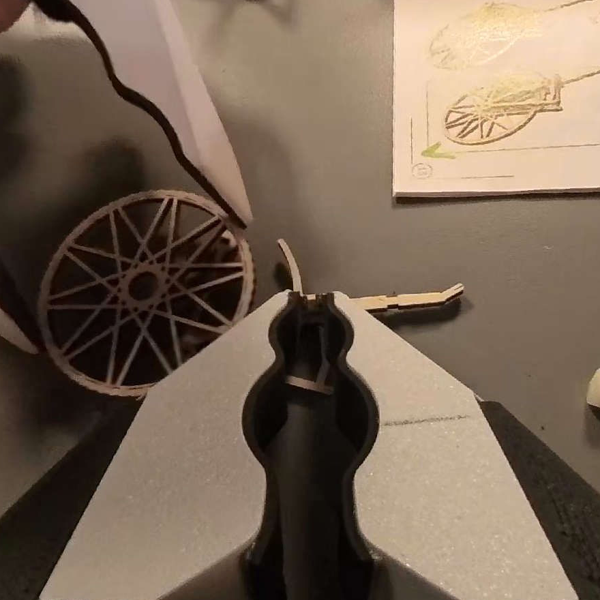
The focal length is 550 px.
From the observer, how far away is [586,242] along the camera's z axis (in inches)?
6.20

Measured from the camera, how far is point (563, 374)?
0.467 ft

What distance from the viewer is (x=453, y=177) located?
0.566ft

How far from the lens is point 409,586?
6.4 centimetres

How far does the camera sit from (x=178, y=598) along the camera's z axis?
63mm

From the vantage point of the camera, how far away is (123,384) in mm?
153

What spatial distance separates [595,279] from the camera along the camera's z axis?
0.152m

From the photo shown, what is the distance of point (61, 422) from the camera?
16.1 centimetres

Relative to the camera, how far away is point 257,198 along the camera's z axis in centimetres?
18.3
